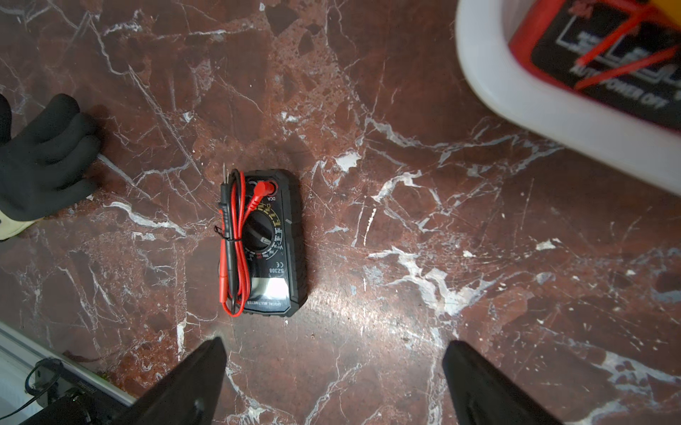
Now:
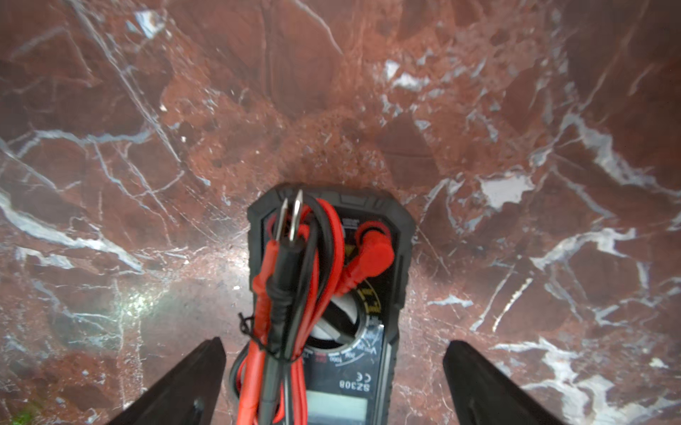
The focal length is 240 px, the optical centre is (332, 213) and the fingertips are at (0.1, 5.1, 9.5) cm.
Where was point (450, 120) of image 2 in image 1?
[314, 132]
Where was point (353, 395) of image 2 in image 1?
[276, 276]
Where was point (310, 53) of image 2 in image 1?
[250, 115]
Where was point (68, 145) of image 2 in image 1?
[156, 176]
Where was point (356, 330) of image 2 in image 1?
[272, 237]
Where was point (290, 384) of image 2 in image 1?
[236, 253]
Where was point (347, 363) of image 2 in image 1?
[271, 257]
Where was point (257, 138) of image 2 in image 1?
[232, 157]
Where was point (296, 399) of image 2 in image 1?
[240, 262]
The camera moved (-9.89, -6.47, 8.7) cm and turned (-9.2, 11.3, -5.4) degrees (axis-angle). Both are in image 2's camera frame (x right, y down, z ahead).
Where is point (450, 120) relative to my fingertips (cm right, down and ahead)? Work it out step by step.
In image 1: (314, 132)
Lens distortion: small
With the camera's turn undone = (314, 132) rotated by (9.2, -11.3, 5.4) degrees = (272, 79)
Parallax in x = 272 − 450 = -178 px
Pixels from centre = 272 − 332 = -60 px
Depth = (focal length × move right − pixels from centre × move ahead) ÷ parallax = (240 × (-9.89) − (-60) × 8.7) ÷ (-178) = (-2373.6 − (-522)) ÷ (-178) = -1851.6 ÷ (-178) = 10.4 cm
Right of the camera ≈ 5.1 cm
Down from the camera ≈ -3.8 cm
From the fingertips = (right, down, depth) − fingertips = (5.1, -3.8, 10.4) − (0.1, 5.1, 9.5) = (5.0, -8.9, 0.9) cm
Would closing now pinch that exact spot? no
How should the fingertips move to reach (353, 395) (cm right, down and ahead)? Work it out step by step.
In image 1: (276, 276)
Lens distortion: small
With the camera's turn undone = (276, 276) rotated by (9.2, -11.3, 5.4) degrees = (221, 231)
Parallax in y = 231 − 395 = -164 px
Pixels from centre = 231 − 213 = 18 px
Depth = (focal length × move down − pixels from centre × move ahead) ÷ parallax = (240 × (-6.47) − 18 × 8.7) ÷ (-164) = (-1552.8 − 156.6) ÷ (-164) = -1709.4 ÷ (-164) = 10.4 cm
Right of the camera ≈ 0.9 cm
Down from the camera ≈ 7.4 cm
From the fingertips = (right, down, depth) − fingertips = (0.9, 7.4, 10.4) − (0.1, 5.1, 9.5) = (0.8, 2.3, 0.9) cm
Would closing now pinch that exact spot? no
